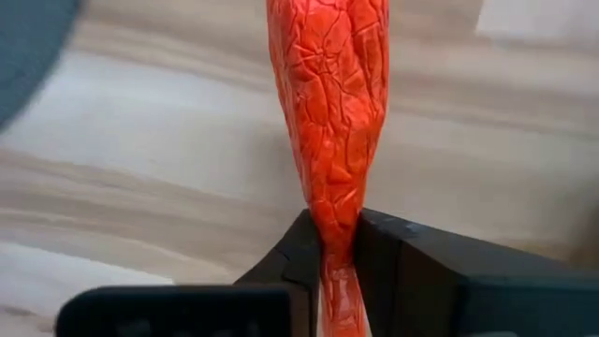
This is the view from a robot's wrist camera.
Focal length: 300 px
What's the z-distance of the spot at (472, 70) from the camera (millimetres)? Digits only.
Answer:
118
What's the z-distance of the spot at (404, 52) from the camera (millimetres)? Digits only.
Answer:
120
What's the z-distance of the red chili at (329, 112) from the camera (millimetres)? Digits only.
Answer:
76
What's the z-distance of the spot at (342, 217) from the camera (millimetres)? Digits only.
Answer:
83
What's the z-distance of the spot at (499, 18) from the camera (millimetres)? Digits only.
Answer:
113
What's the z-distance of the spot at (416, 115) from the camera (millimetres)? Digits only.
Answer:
125
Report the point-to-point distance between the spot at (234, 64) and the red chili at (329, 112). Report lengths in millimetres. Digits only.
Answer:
71
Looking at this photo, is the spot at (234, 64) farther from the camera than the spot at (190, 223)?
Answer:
no
